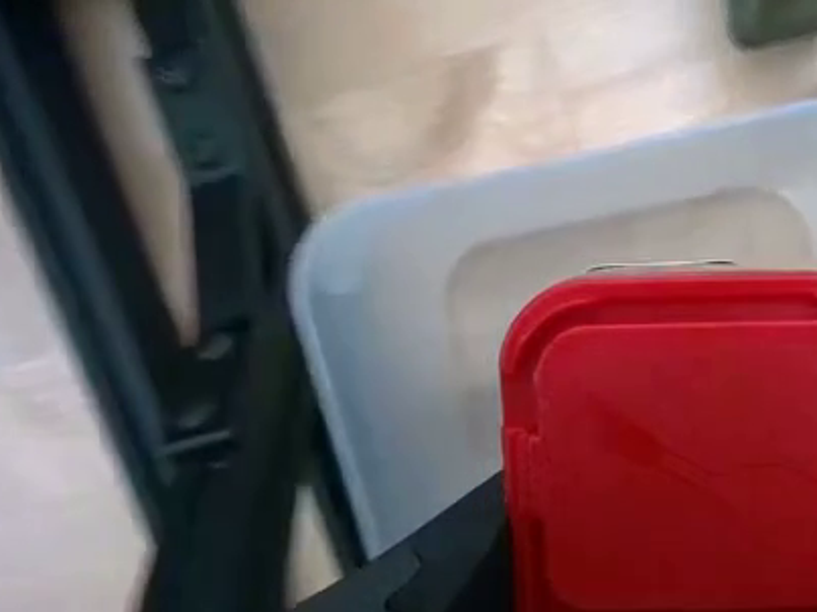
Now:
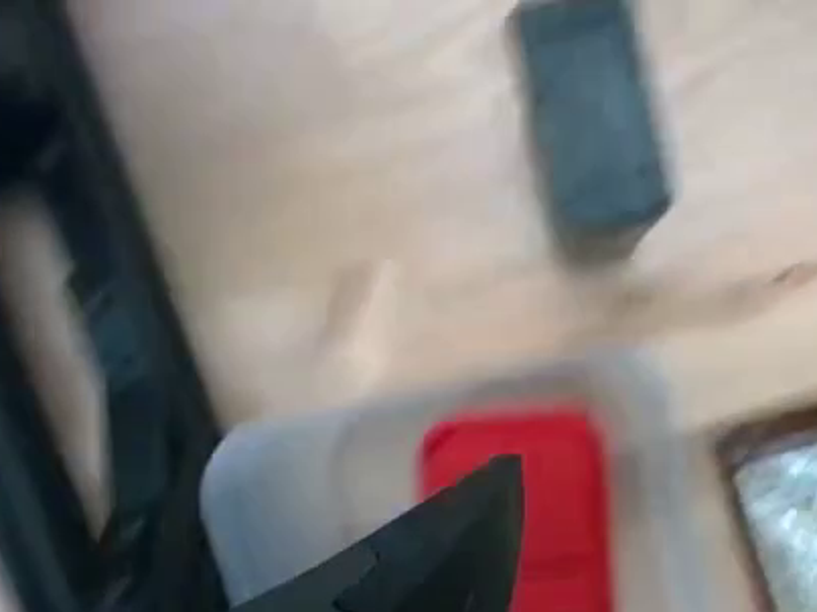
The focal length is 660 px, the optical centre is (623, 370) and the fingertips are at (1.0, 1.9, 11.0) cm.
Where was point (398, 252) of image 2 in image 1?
[529, 28]
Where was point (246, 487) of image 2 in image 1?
[347, 295]
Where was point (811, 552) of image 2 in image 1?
out of view
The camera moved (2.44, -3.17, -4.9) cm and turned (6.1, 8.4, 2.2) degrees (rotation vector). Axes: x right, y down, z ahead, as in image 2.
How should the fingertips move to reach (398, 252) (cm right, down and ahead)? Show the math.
Same point in image 1: (529, 28)
Lens distortion: small
With the camera's turn undone = (529, 28) rotated by (-6.1, -8.4, -2.2) degrees = (423, 109)
Parallax in y = 109 − 252 = -143 px
Pixels from centre = 109 − 370 = -261 px
Depth = (focal length × move down − pixels from centre × move ahead) ÷ parallax = (660 × (-3.17) − (-261) × (-4.9)) ÷ (-143) = (-2092.2 − 1278.9) ÷ (-143) = -3371.1 ÷ (-143) = 23.6 cm
Right of the camera = (x − centre x) × depth ÷ focal length = (398 − 623) × 23.6 ÷ 660 = -8.0 cm
Down from the camera = (y − centre y) × depth ÷ focal length = (252 − 370) × 23.6 ÷ 660 = -4.2 cm
From the fingertips = (right, down, depth) − fingertips = (-8.0, -4.2, 23.6) − (1.0, 1.9, 11.0) = (-9.0, -6.1, 12.6) cm
Between the fingers? no
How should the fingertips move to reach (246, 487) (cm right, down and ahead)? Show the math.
Same point in image 1: (347, 295)
Lens distortion: small
With the camera's turn undone = (347, 295) rotated by (-6.1, -8.4, -2.2) degrees = (225, 376)
Parallax in y = 376 − 487 = -111 px
Pixels from centre = 376 − 370 = 6 px
Depth = (focal length × move down − pixels from centre × move ahead) ÷ parallax = (660 × (-3.17) − 6 × (-4.9)) ÷ (-111) = (-2092.2 − (-29.4)) ÷ (-111) = -2062.8 ÷ (-111) = 18.6 cm
Right of the camera ≈ -10.8 cm
Down from the camera ≈ 3.3 cm
From the fingertips = (right, down, depth) − fingertips = (-10.8, 3.3, 18.6) − (1.0, 1.9, 11.0) = (-11.8, 1.4, 7.6) cm
Between the fingers? no
